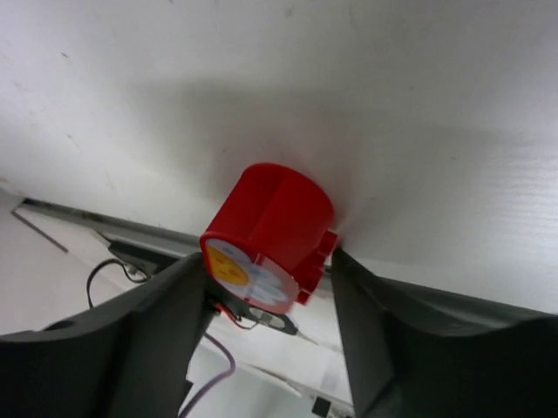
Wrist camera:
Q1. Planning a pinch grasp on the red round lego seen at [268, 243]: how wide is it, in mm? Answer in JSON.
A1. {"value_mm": 39}

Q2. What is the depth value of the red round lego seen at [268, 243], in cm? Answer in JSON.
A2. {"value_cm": 10.2}

